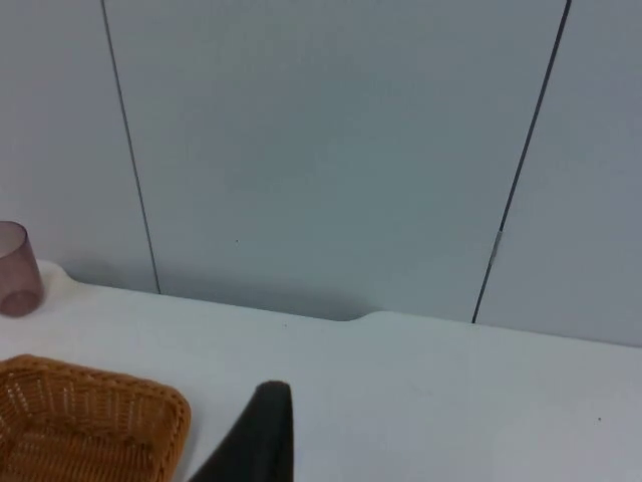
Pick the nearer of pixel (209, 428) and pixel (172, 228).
pixel (209, 428)
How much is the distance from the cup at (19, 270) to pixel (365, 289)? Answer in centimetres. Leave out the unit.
39.4
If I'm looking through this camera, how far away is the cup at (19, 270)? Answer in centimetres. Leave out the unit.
68.4
